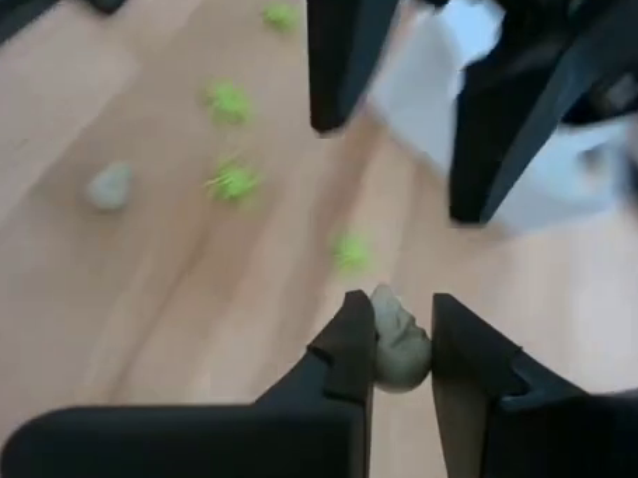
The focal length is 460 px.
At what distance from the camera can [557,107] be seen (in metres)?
0.123

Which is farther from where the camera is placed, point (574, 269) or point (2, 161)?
point (574, 269)

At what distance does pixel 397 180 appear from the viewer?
0.317m

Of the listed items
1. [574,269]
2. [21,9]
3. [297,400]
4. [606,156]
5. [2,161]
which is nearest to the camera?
[297,400]

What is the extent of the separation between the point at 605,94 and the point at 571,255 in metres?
0.306

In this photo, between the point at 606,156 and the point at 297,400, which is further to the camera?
the point at 606,156

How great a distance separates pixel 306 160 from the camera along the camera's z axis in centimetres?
27.7

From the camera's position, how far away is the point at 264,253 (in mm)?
239

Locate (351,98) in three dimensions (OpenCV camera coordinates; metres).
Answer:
(0.007, -0.031, 0.100)

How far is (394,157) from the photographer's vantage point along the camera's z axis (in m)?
0.325

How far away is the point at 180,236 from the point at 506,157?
0.153m

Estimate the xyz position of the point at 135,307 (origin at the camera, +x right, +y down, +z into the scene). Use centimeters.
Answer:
(-7.6, 2.9, 19.6)

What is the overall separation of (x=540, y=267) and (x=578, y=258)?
0.075 meters

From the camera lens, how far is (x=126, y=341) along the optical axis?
0.623ft

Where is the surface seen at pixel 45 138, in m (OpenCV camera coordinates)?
(-0.116, -0.043, 0.201)

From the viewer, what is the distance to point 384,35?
9.8cm

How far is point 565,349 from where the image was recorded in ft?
1.187

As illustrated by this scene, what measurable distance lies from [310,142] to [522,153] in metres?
0.178

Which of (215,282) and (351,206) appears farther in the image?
(351,206)

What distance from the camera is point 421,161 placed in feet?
1.114

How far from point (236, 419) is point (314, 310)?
0.208 m

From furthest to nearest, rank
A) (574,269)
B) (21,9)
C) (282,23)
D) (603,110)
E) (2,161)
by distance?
(574,269) → (282,23) → (21,9) → (2,161) → (603,110)

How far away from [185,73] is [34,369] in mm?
161
